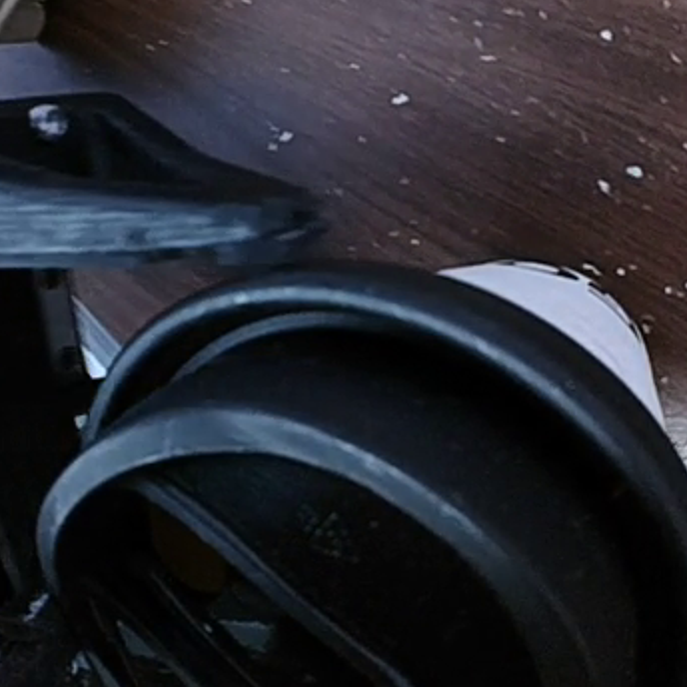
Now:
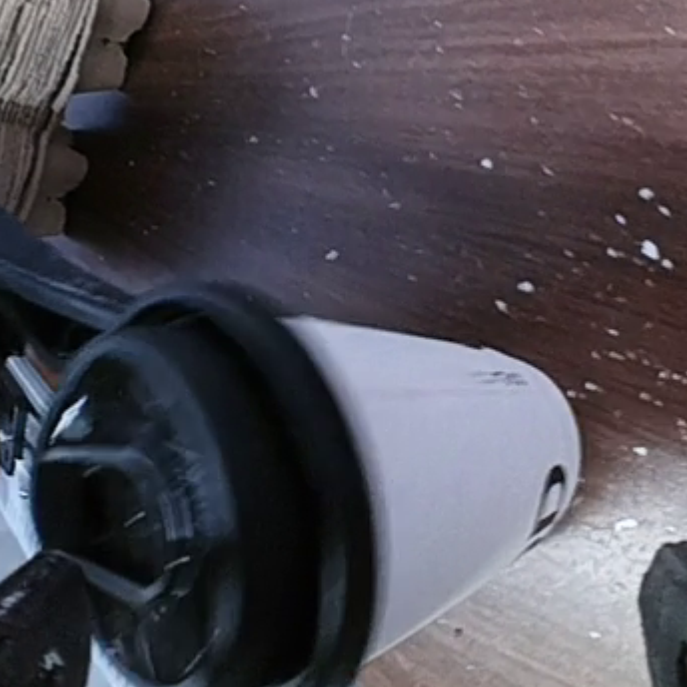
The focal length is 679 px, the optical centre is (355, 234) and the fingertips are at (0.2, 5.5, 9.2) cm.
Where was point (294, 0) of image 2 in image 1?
out of view
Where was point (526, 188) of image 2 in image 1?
[649, 71]
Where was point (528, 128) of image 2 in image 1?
[658, 10]
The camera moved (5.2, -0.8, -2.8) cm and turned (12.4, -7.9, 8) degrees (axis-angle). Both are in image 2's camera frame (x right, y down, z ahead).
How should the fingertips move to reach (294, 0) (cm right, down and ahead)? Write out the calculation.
Match in image 1: out of view, so can't triangulate
Depth by eye ≈ 29.2 cm
Right of the camera ≈ -2.7 cm
Down from the camera ≈ -10.5 cm
From the fingertips = (right, down, depth) - fingertips = (-2.7, -10.5, 29.2) - (0.2, 5.5, 9.2) = (-2.9, -16.0, 20.0) cm
Would the fingertips close on that exact spot? no
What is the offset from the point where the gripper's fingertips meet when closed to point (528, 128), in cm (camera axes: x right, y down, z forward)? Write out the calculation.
Match in image 1: (658, 10)
Lens distortion: too large to triangulate
Depth by eye ≈ 20.3 cm
Right of the camera ≈ 5.3 cm
Down from the camera ≈ -3.3 cm
From the fingertips = (right, down, depth) - fingertips = (5.3, -3.3, 20.3) - (0.2, 5.5, 9.2) = (5.1, -8.8, 11.1) cm
Would the fingertips close on that exact spot? no
